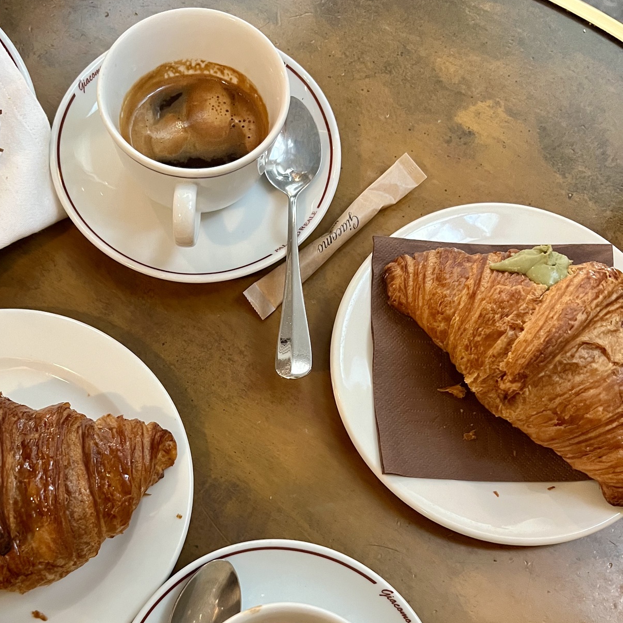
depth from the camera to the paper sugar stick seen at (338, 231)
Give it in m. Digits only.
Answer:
0.345
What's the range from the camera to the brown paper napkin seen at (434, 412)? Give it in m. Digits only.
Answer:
0.328
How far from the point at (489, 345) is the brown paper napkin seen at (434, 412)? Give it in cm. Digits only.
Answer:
3.3
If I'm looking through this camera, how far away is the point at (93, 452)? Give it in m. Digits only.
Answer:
0.288
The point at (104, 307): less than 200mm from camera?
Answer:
No.
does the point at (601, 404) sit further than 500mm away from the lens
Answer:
No.
